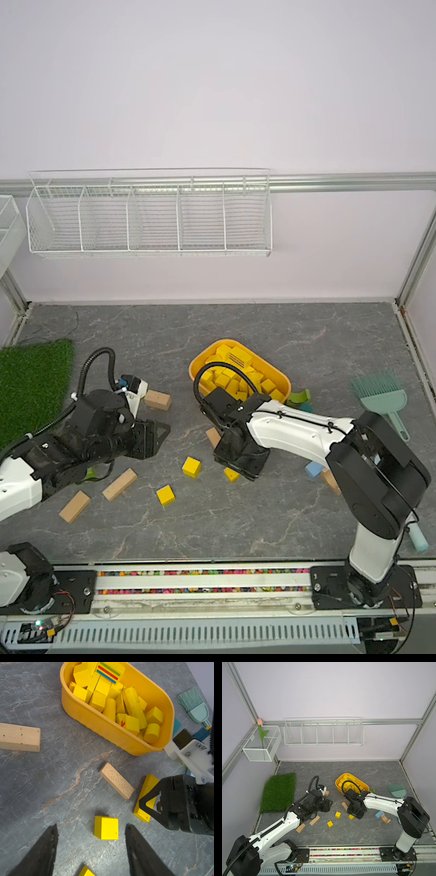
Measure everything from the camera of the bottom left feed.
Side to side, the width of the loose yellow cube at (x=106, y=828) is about 1.6 inches.
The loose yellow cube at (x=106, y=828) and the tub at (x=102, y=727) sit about 6.4 inches from each other.
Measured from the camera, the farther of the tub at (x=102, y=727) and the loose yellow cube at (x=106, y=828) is the tub.
